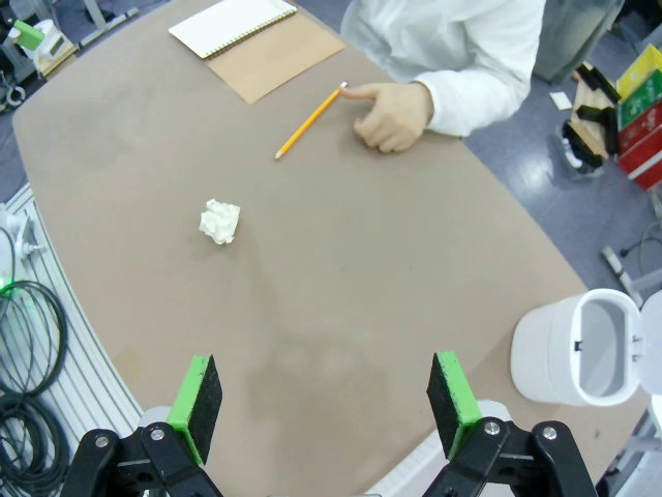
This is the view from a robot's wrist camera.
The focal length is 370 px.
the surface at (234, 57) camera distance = 0.566 m
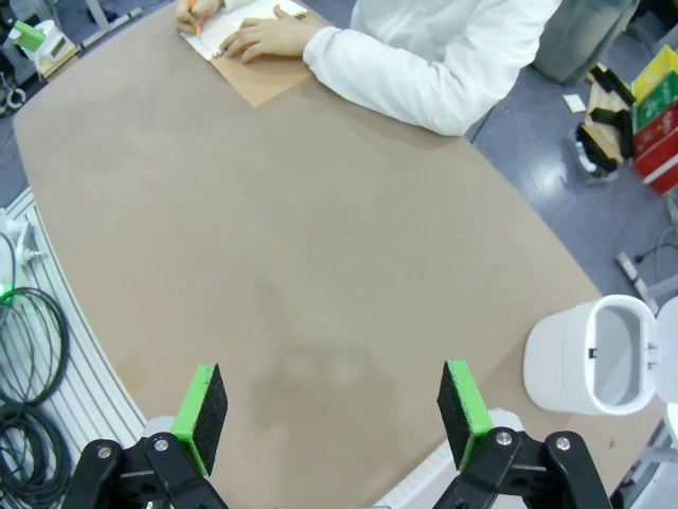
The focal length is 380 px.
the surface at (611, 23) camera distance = 1.209 m
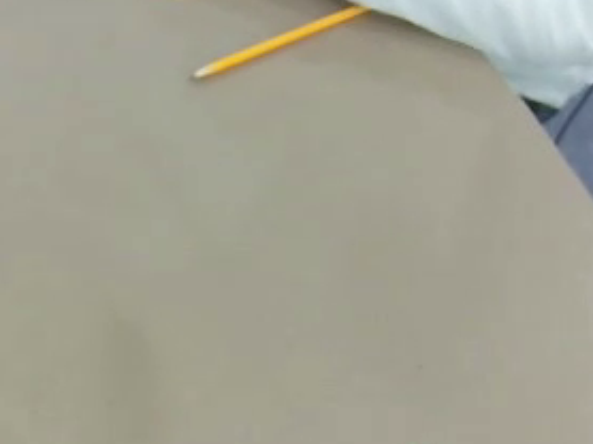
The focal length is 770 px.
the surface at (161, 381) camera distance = 0.474 m
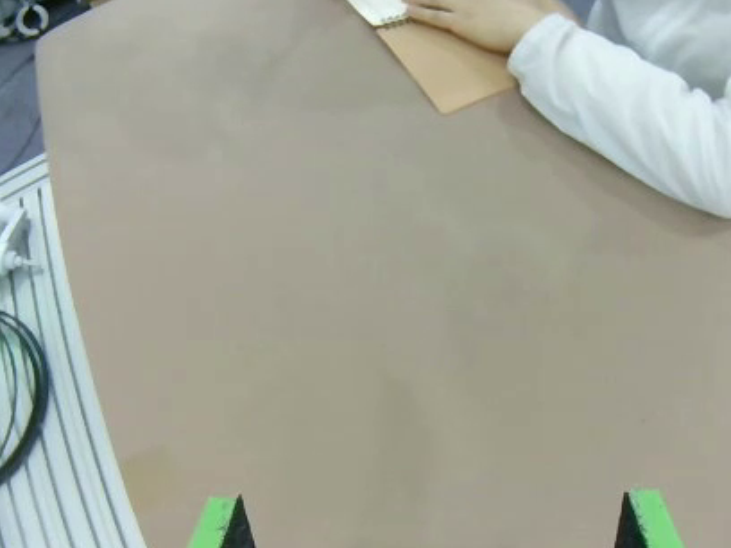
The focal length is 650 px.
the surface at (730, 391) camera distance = 0.469 m
